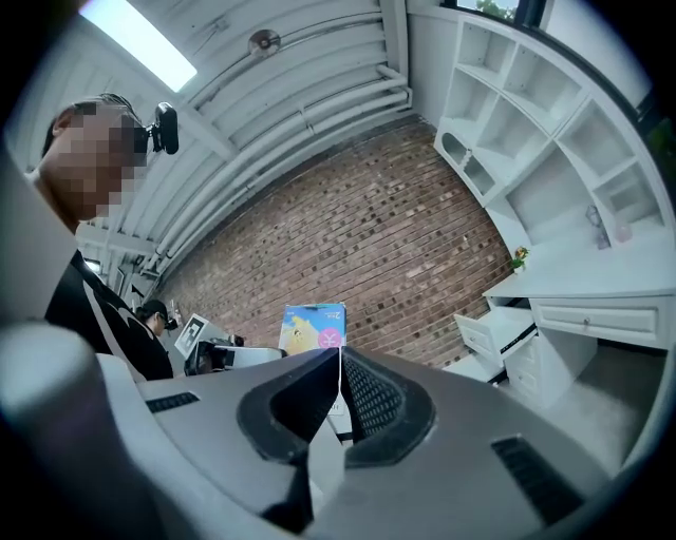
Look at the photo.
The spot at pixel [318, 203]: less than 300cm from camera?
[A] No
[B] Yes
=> B
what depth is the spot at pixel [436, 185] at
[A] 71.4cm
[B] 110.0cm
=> B
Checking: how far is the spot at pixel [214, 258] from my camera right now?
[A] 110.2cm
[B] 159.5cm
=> B
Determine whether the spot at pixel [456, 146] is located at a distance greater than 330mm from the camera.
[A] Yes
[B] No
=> A
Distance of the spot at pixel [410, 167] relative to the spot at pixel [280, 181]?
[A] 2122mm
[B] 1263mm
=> B
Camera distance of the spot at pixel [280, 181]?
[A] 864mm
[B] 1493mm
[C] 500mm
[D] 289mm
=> B
